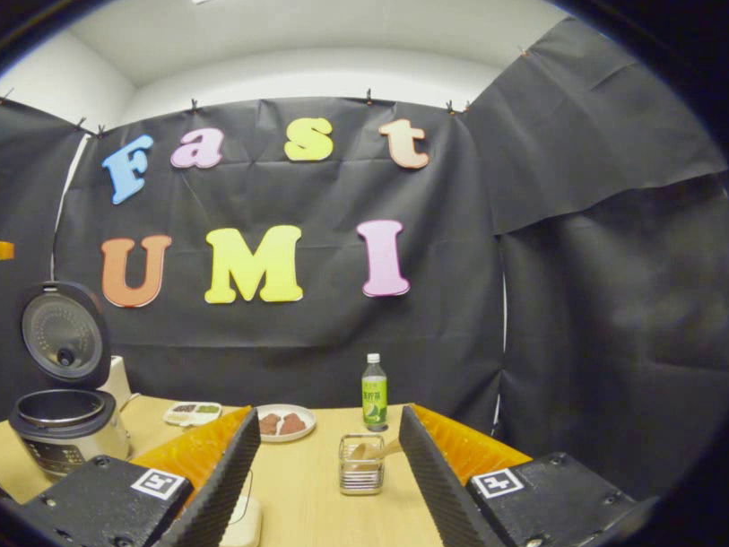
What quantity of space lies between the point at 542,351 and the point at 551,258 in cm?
34.8

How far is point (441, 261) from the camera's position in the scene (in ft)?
3.502

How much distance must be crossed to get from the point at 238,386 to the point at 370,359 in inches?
21.08

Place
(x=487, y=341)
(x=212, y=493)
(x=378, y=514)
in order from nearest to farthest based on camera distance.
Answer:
(x=212, y=493)
(x=378, y=514)
(x=487, y=341)

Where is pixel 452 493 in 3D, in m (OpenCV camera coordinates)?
(0.033, 0.080, 0.065)

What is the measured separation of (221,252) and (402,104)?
1210 mm

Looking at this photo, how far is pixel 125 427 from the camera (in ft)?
1.484

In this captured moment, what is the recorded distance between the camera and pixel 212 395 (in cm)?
83.6

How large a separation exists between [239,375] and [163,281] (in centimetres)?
49.4

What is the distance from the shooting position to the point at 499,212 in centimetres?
105.3

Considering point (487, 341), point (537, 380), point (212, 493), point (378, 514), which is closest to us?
point (212, 493)

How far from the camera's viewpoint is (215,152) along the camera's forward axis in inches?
39.91

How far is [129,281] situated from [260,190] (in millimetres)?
663

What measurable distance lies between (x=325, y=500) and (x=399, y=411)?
0.459 meters

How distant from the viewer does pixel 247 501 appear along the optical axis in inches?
11.51

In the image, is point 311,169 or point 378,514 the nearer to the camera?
point 378,514

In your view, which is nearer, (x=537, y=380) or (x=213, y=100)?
(x=537, y=380)

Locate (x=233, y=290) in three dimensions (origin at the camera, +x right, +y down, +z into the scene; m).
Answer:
(-0.466, 0.065, 0.952)

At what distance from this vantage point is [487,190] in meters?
1.128

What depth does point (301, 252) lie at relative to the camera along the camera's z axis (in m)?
1.038

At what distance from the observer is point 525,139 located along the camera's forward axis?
845mm

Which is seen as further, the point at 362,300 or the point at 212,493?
the point at 362,300

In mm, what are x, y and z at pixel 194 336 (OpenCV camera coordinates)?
(-602, 248, 870)
